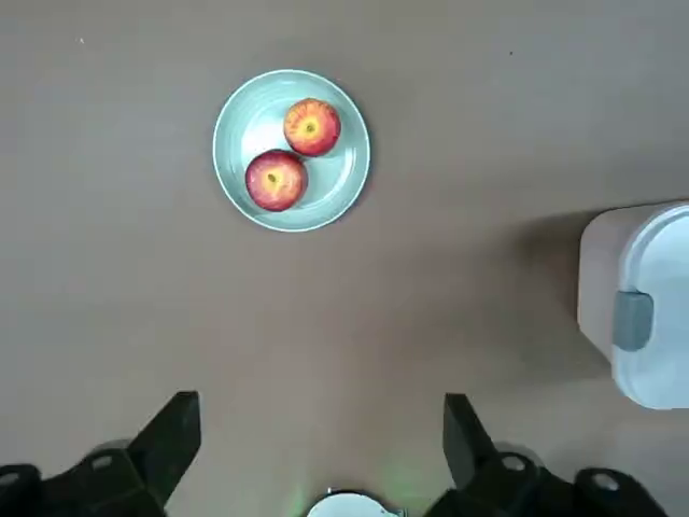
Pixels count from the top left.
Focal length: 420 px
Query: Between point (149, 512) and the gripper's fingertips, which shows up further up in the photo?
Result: the gripper's fingertips
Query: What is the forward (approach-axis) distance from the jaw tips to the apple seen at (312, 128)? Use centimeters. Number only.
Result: 35
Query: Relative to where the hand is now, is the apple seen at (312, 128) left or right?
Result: left
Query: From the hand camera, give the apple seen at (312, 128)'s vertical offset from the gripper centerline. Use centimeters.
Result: up 16
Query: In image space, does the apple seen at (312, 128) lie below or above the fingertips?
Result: above
